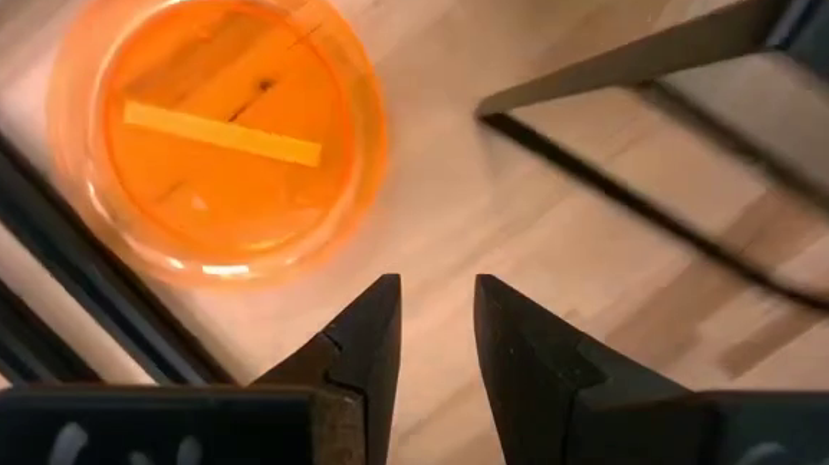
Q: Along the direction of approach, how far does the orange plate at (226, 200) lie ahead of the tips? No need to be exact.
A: 13 centimeters
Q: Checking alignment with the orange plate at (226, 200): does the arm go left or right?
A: Left
